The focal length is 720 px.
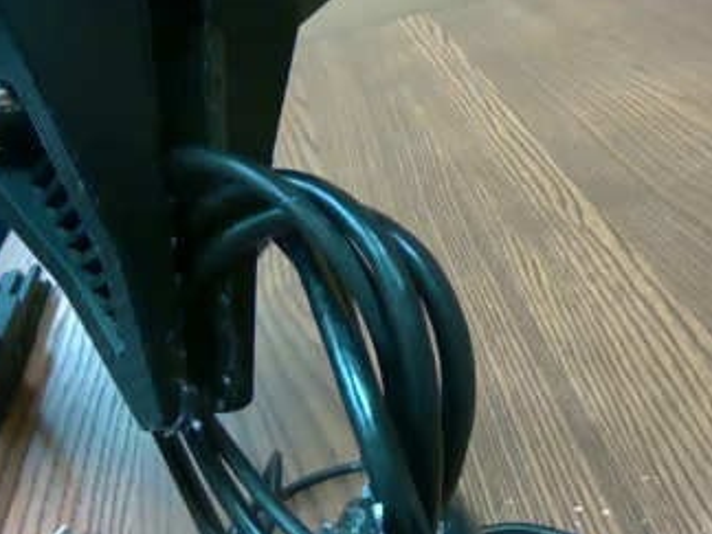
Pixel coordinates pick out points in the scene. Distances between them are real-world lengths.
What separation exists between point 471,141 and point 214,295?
1.486ft

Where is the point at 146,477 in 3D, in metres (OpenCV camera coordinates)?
(-0.099, 0.101, 0.351)

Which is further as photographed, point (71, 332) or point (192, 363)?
point (71, 332)

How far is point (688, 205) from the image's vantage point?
418mm

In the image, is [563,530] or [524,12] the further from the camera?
[524,12]

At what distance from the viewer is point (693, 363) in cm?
31.8

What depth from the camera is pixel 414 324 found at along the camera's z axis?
99 millimetres

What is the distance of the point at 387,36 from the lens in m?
0.808

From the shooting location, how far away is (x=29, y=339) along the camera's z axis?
464mm

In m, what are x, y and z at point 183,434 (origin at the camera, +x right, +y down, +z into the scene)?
(-0.033, 0.033, 0.143)

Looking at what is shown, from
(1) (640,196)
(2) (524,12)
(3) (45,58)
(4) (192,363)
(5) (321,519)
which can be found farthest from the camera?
(2) (524,12)

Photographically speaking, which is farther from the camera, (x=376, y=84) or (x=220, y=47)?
(x=376, y=84)

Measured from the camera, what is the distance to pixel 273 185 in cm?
10.7

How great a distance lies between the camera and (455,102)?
2.029ft

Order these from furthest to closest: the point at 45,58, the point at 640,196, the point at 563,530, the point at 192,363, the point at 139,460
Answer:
the point at 640,196, the point at 139,460, the point at 563,530, the point at 192,363, the point at 45,58

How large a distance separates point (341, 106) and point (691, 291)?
0.397 meters

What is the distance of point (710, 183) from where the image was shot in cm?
42.9

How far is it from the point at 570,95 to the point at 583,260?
0.231m

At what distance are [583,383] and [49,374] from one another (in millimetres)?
307

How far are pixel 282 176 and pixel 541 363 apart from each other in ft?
0.861

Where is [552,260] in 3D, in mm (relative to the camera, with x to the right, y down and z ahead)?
(115, -4, 406)

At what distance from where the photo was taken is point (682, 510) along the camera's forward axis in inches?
10.31

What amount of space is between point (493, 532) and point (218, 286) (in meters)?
0.196
